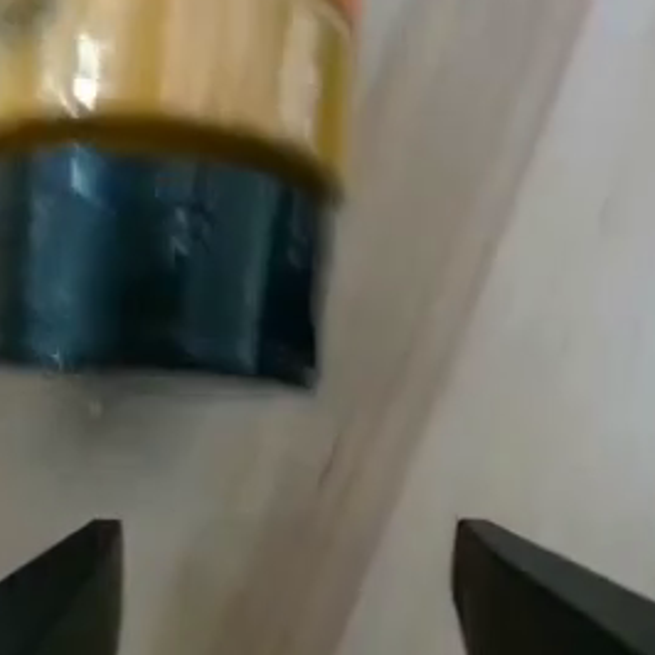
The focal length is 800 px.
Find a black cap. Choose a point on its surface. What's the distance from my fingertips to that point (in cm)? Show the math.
Where the fingertips would meet: pixel (294, 551), depth ≈ 11.0 cm
Black cap: pixel (141, 254), depth ≈ 7.7 cm
Ahead = object depth − fingertip depth = 7.7 − 11.0 = -3.3 cm
Right of the fingertips ≈ -1.8 cm
Down from the fingertips ≈ -3.4 cm
Distance = √(ahead² + right² + down²) = √((-3.3)² + (-1.8)² + (-3.4)²) = 5.1 cm
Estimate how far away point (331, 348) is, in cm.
13.4
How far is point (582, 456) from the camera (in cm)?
15.0
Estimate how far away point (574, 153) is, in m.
0.150
